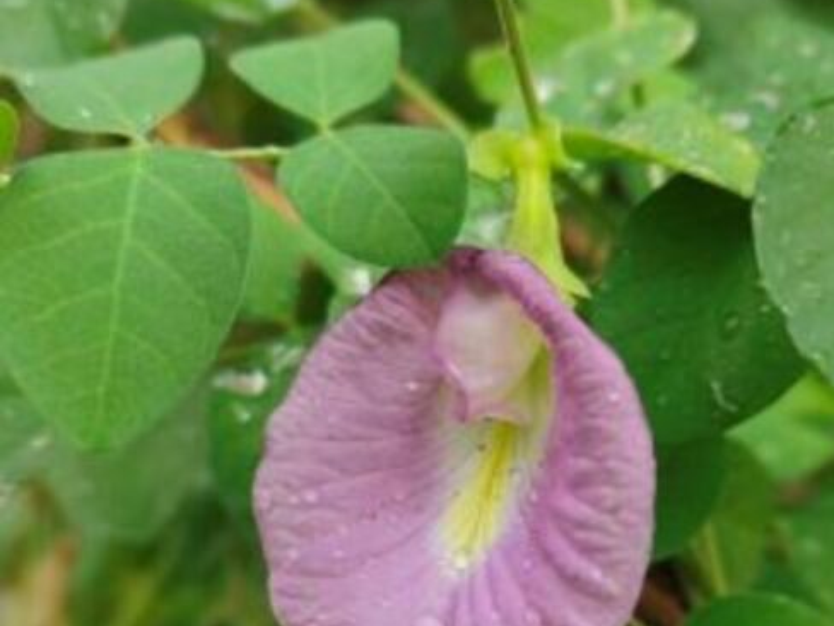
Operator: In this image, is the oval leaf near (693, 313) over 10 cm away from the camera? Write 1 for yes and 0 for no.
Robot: 1
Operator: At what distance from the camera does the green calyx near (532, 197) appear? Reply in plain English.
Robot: The depth is 30.9 cm.
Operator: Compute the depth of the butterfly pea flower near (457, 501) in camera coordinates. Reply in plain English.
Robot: About 30.0 cm.
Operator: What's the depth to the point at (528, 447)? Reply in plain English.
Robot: 30.0 cm.
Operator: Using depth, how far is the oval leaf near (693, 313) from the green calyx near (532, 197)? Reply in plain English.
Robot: That's roughly 2.0 cm.
